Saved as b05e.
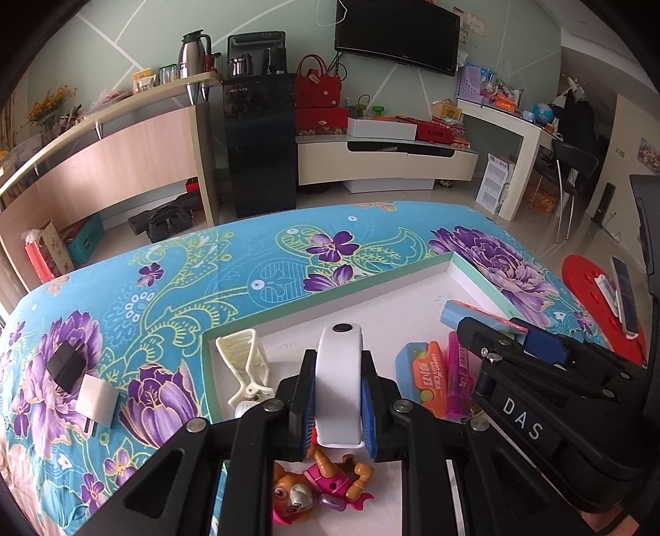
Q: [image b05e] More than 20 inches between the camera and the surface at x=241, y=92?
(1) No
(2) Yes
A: (2) Yes
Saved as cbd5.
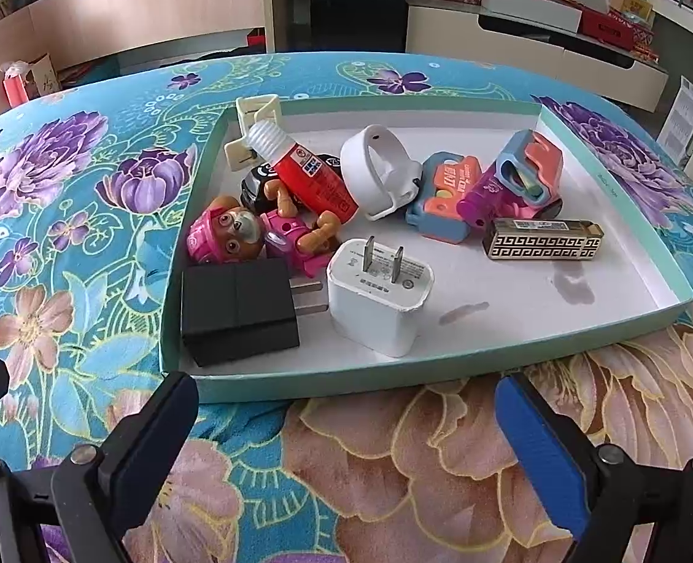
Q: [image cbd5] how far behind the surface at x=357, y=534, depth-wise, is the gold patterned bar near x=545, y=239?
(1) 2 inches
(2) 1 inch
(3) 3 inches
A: (3) 3 inches
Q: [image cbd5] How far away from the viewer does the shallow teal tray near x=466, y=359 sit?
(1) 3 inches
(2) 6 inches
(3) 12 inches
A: (2) 6 inches
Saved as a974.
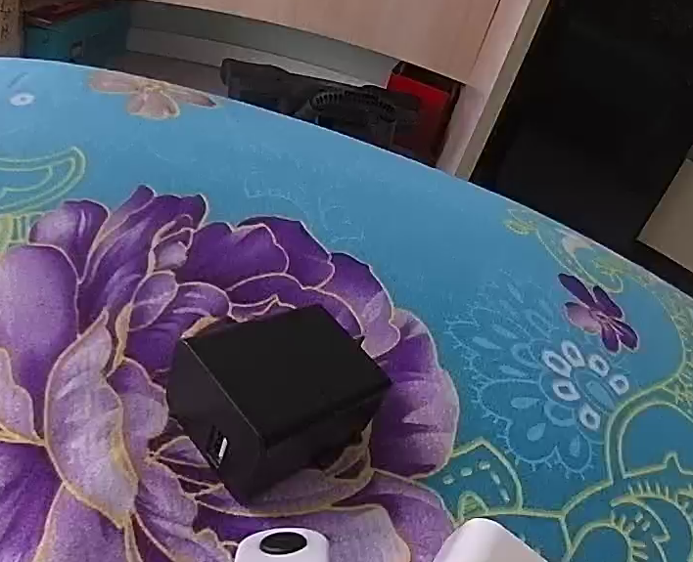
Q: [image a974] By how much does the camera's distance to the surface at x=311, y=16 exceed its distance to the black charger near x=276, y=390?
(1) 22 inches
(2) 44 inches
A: (2) 44 inches
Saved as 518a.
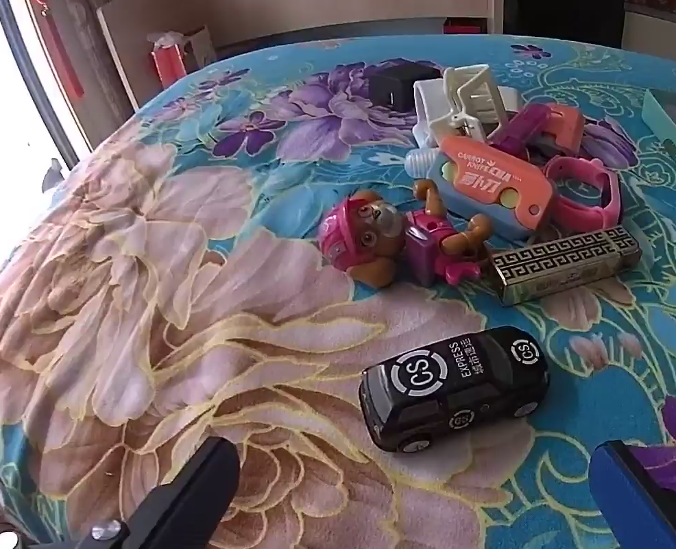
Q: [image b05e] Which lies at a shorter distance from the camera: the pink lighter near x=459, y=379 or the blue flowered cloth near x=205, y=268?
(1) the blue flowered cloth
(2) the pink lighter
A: (2) the pink lighter
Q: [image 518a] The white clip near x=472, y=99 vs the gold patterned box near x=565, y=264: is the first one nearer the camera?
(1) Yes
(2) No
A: (2) No
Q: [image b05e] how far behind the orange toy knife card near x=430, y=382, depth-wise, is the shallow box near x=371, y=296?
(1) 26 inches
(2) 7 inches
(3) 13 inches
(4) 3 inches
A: (4) 3 inches
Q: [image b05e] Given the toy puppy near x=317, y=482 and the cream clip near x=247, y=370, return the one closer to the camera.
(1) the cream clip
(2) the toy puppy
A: (2) the toy puppy
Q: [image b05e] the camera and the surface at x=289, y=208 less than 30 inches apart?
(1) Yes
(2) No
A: (2) No
